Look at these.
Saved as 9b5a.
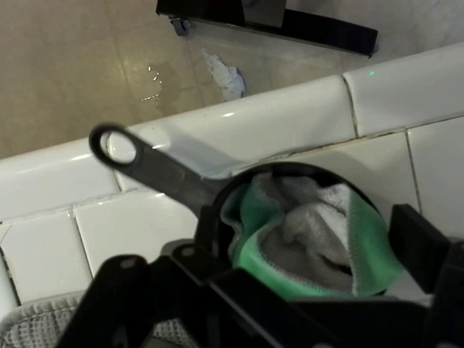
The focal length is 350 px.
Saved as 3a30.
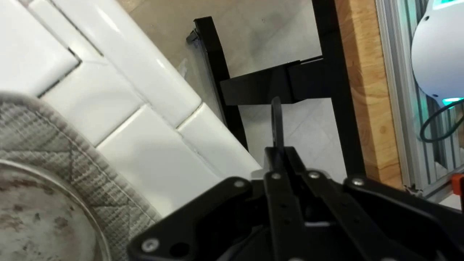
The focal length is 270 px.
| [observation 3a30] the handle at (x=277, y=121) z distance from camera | 0.184 m |
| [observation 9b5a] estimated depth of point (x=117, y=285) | 0.100 m |
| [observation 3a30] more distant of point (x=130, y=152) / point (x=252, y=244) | point (x=130, y=152) |
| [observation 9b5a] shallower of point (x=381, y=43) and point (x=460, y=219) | point (x=460, y=219) |
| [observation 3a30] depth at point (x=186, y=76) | 1.195 m |
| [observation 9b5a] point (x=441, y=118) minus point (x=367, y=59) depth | -0.885 m |
